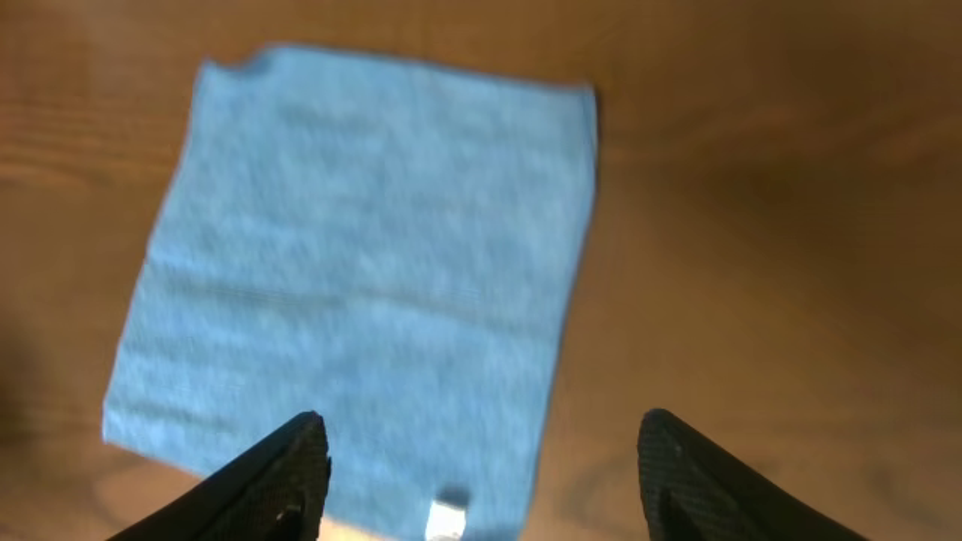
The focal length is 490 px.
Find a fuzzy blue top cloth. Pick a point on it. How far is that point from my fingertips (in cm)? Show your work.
Where the fingertips would meet: pixel (475, 447), depth ≈ 9.5 cm
Fuzzy blue top cloth: pixel (352, 292), depth ≈ 33.0 cm
Ahead = object depth - fingertip depth = 33.0 - 9.5 = 23.5 cm
Right of the fingertips ≈ -8.4 cm
Down from the fingertips ≈ -1.9 cm
Distance = sqrt(ahead^2 + right^2 + down^2) = sqrt(23.5^2 + (-8.4)^2 + (-1.9)^2) = 25.0 cm
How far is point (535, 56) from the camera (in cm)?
33.7
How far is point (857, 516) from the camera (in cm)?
27.3
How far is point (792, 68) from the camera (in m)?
0.312
